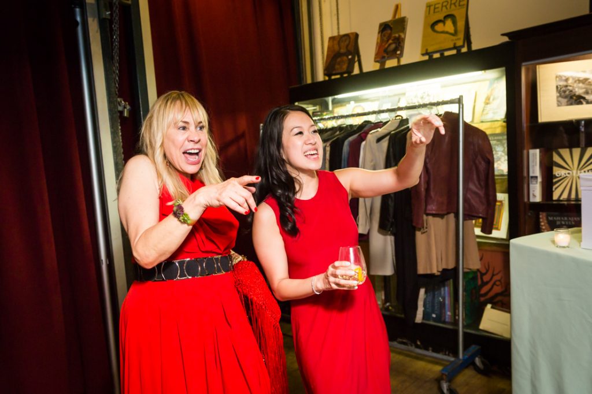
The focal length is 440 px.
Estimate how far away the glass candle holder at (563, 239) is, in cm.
148.4
